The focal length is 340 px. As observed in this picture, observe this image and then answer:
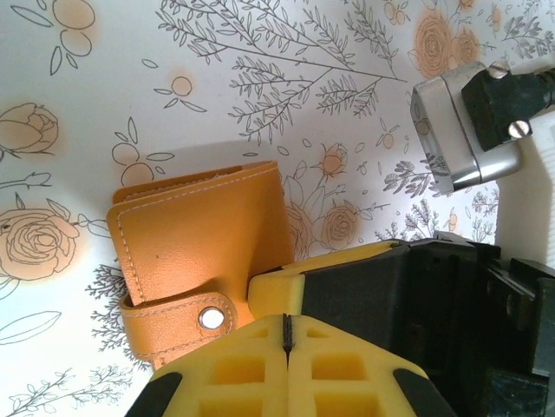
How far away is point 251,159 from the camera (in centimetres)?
16.3

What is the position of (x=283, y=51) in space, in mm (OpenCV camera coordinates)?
(1, -78, 166)

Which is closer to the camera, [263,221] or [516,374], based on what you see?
[516,374]

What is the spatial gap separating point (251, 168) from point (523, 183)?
0.108 meters

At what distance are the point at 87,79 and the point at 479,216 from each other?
0.298m

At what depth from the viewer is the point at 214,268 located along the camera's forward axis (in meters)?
0.138

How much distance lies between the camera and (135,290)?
0.122 m

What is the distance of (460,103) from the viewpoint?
0.112 metres

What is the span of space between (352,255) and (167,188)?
0.265ft

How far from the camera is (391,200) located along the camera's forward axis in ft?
0.729

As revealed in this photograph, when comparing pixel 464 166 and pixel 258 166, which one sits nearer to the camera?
pixel 464 166

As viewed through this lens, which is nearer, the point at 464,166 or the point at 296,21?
the point at 464,166

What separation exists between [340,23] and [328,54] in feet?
0.065

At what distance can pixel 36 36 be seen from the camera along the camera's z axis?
0.114 metres

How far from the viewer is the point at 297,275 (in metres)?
0.121

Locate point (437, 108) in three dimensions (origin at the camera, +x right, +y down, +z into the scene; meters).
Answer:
(0.054, -0.035, 0.115)

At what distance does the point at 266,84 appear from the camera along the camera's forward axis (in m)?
0.163

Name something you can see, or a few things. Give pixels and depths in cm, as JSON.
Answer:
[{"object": "metal snap", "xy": [210, 318], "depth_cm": 13.5}, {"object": "card holder", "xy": [199, 234], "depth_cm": 13.4}]
